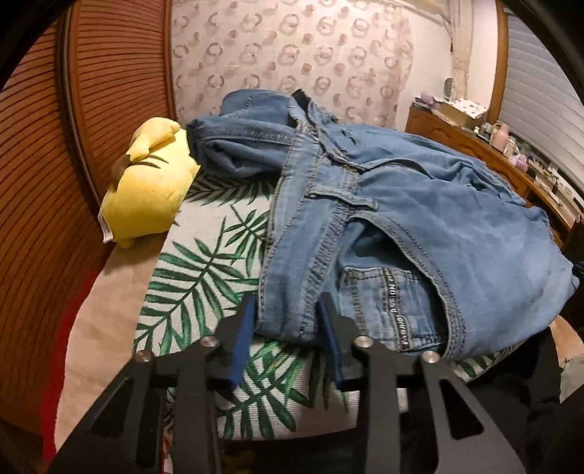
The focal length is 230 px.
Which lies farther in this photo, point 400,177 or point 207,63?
point 207,63

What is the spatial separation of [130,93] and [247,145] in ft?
2.455

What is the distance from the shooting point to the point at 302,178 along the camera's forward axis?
0.187 m

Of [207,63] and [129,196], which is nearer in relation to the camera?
[129,196]

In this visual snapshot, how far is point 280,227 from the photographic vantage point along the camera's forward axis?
15.0cm

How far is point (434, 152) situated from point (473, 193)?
0.153m

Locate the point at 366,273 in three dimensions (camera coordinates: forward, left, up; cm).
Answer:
(13.5, -5.0, -1.8)

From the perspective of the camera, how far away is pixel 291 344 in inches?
4.24

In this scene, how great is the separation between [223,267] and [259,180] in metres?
0.104

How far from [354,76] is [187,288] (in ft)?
6.838

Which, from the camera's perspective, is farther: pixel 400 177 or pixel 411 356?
pixel 400 177

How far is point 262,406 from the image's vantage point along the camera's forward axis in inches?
3.34

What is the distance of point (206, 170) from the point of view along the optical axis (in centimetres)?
18.6

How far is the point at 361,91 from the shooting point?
5.102 ft

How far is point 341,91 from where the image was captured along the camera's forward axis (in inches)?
61.94

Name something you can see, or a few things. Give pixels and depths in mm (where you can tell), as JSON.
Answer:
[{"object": "wooden louvred wardrobe", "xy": [73, 127]}, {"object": "yellow plush toy", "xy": [149, 189], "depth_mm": 354}, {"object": "palm-leaf cover", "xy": [197, 269], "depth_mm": 139}]

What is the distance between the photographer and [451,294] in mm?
111

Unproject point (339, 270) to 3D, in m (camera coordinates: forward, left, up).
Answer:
(0.135, -0.033, -0.015)
